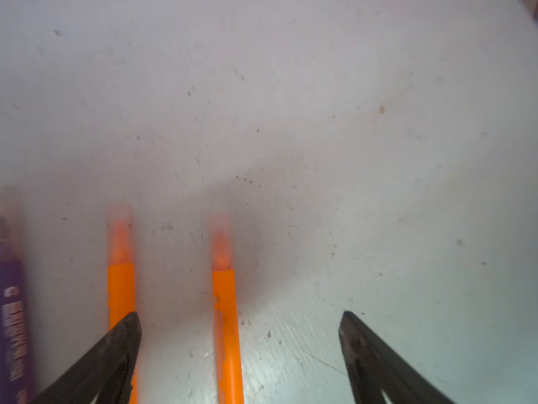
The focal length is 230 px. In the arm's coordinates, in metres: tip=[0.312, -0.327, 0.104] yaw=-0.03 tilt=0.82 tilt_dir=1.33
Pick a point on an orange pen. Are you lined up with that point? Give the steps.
Orange pen: pixel (227, 314)
Where the gripper would land if lowered straight down: (219, 309)
Error right in the image ≈ 0.005 m
Error up in the image ≈ -0.003 m
Image right, in the arm's axes = (cos(yaw), sin(yaw)) = (cos(-0.03), sin(-0.03)) = (1.000, -0.030)
Image up, in the arm's axes = (-sin(yaw), cos(yaw)) = (0.030, 1.000)
Move = error right × image right + error up × image up = 0.005 × (1.000, -0.030) + (-0.003) × (0.030, 1.000) = (0.005, -0.003) m
New position = tip + move = (0.312, -0.327) + (0.005, -0.003) = (0.317, -0.330) m
Distance to move = √(0.005² + (-0.003)²) = 0.006 m
Lined up (within 0.02 m)? 0.006 < 0.02, so yes
